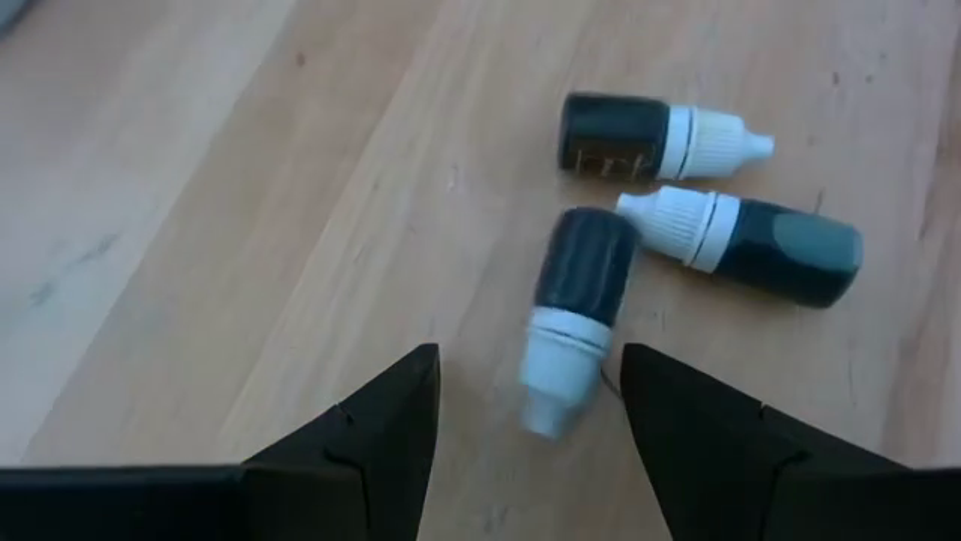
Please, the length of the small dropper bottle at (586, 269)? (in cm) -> 5.0 cm.
